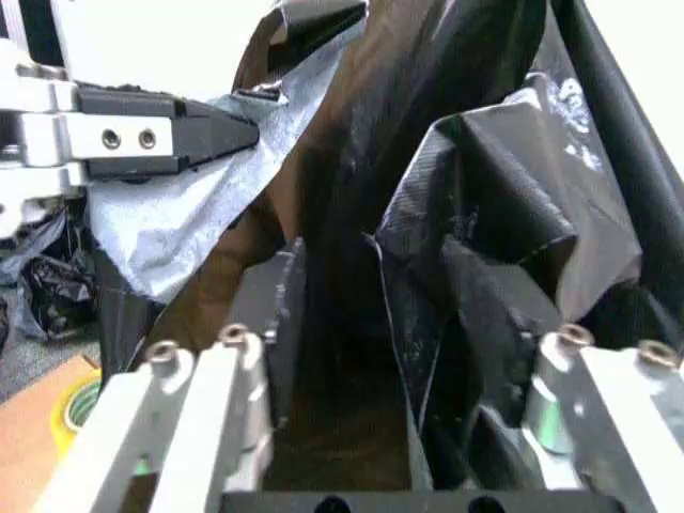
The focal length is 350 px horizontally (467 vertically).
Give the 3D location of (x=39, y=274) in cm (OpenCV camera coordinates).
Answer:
(-67.2, 3.1, 78.0)

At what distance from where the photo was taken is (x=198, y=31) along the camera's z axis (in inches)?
16.76

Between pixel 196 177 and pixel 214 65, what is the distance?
12.89 inches

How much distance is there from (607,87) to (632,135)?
2.6 cm

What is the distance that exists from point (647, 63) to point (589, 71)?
53 millimetres

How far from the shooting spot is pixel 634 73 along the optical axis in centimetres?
23.3

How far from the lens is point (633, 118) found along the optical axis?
0.204 m

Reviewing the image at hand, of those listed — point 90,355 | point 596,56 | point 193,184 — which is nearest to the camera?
point 193,184

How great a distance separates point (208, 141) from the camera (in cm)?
14.3

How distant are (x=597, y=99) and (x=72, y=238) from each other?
1.122 metres

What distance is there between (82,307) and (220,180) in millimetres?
833

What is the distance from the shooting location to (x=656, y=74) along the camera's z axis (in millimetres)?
230

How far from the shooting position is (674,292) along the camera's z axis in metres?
0.200

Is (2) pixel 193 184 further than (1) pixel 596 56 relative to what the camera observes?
No

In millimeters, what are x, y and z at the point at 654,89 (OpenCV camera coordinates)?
(216, -84, 231)

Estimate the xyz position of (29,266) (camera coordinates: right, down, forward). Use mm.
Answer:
(-697, 19, 783)

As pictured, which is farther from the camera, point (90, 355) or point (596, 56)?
point (90, 355)

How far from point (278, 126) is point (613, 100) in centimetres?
20.4

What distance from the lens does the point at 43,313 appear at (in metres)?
0.756

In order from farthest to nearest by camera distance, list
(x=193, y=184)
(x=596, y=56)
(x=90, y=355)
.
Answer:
(x=90, y=355) > (x=596, y=56) > (x=193, y=184)

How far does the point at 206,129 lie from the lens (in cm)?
14.2

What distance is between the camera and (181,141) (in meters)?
0.137
